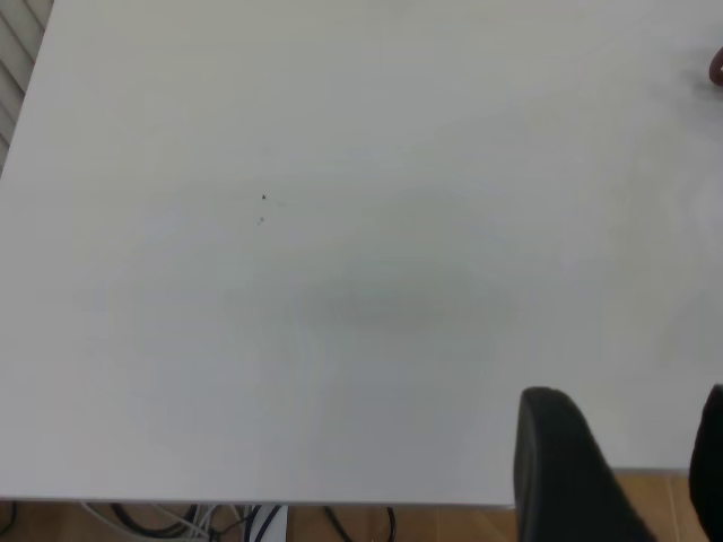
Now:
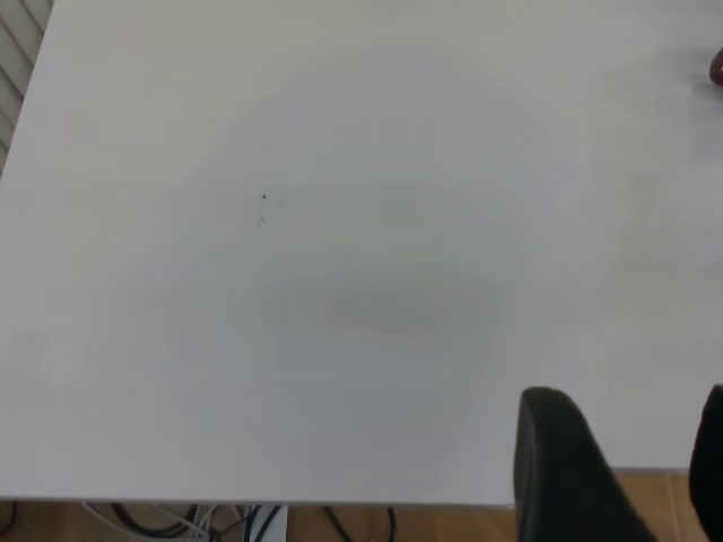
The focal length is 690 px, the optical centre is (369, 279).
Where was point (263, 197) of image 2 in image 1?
[263, 197]
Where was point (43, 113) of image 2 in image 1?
[43, 112]
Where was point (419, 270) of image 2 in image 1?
[419, 270]
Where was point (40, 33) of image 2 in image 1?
[41, 30]
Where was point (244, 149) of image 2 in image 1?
[244, 149]
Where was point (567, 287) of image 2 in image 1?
[567, 287]
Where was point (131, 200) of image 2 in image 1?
[131, 199]
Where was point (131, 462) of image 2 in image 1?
[130, 462]
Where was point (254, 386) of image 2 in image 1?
[253, 386]
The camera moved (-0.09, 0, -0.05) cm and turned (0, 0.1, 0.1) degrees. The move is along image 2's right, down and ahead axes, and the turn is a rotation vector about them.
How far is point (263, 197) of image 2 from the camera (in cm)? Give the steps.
In image 1: (263, 197)
Lens distortion: small
Without the rotation = (263, 197) rotated by (0, -0.1, -0.1) degrees = (262, 197)
Shift in x = 262 - 263 = -1 px, too small to triangulate
Depth by eye ≈ 55.3 cm
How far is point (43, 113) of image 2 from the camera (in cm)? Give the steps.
In image 1: (43, 112)
Lens distortion: small
Without the rotation = (43, 112) rotated by (0, -0.1, -0.1) degrees = (41, 112)
Shift in x = 41 - 43 = -2 px, too small to triangulate
Depth by eye ≈ 60.0 cm
